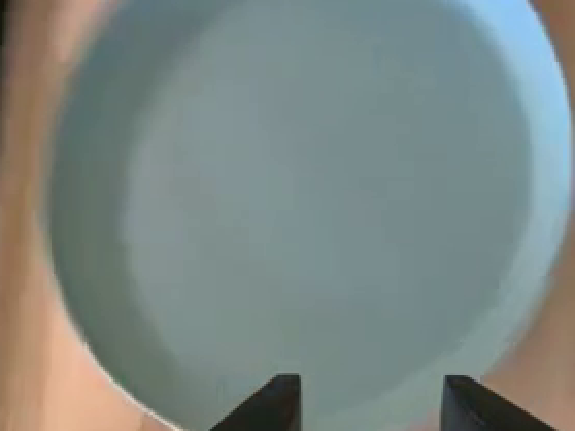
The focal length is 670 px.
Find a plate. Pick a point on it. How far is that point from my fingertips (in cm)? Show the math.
Where the fingertips would meet: at (381, 406), depth ≈ 11.0 cm
Plate: at (306, 161), depth ≈ 23.9 cm
Ahead = object depth - fingertip depth = 23.9 - 11.0 = 12.9 cm
Right of the fingertips ≈ -1.5 cm
Down from the fingertips ≈ -6.5 cm
Straight-line distance = √(ahead² + right² + down²) = √(12.9² + (-1.5)² + (-6.5)²) = 14.5 cm
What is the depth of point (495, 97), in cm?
22.1
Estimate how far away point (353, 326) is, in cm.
23.0
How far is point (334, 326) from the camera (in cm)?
23.2
